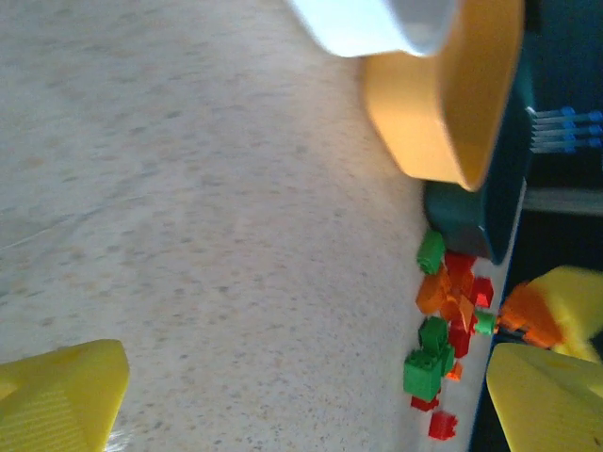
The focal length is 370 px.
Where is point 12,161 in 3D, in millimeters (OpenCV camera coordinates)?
(-103, -23, 129)

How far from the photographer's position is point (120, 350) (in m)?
0.092

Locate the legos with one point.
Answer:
[443, 311]

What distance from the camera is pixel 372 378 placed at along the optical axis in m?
0.359

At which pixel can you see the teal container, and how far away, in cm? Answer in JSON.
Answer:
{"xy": [462, 212], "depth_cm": 37.0}

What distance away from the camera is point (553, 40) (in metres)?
0.532

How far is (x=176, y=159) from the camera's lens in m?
0.178

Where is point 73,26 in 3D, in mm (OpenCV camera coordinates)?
(-87, -76, 139)

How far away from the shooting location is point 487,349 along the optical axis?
73.2 centimetres

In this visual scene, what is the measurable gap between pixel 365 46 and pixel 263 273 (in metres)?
0.152

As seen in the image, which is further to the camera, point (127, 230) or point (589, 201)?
point (589, 201)

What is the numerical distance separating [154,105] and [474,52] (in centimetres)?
38.9

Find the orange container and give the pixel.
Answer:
(443, 104)

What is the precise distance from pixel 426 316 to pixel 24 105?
44.0 centimetres

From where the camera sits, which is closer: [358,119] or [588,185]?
[358,119]

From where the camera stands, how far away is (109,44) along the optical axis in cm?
14.9

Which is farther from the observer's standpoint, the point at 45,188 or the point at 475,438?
the point at 475,438

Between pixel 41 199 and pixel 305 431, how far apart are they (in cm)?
24.6

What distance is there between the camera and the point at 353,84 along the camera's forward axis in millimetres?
283

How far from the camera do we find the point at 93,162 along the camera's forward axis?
0.150 meters
